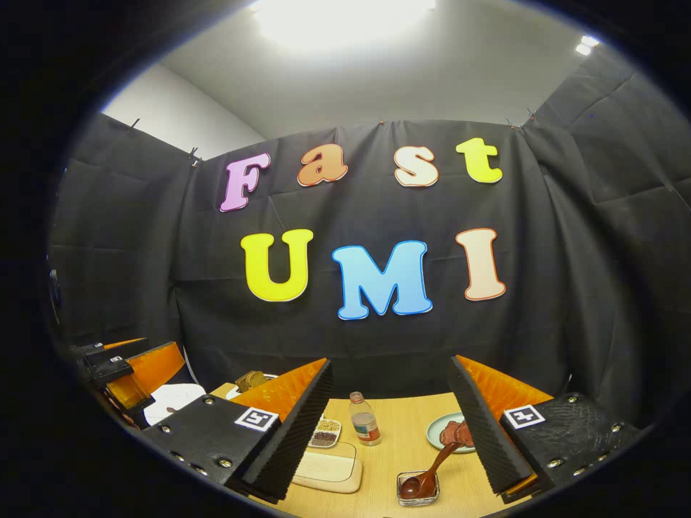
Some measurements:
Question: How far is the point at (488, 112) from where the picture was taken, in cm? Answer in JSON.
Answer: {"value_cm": 159.8}

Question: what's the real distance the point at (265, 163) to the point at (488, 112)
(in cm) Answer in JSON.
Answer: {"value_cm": 224.9}

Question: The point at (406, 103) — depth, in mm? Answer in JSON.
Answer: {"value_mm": 1777}

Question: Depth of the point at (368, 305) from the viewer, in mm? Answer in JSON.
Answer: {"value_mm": 860}

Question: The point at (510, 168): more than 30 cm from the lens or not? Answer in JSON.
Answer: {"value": true}

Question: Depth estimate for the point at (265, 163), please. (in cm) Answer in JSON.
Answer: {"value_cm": 103.6}

